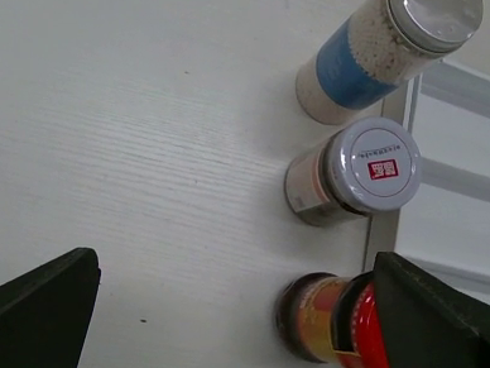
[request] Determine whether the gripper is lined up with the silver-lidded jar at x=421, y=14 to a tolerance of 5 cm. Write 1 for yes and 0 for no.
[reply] 0
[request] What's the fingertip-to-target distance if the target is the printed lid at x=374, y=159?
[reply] about 18.7 cm
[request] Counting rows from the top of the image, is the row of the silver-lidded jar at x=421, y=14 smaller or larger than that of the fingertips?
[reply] smaller
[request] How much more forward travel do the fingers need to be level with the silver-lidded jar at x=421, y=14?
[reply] about 17.1 cm
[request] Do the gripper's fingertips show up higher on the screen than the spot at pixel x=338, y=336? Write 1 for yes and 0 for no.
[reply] 1
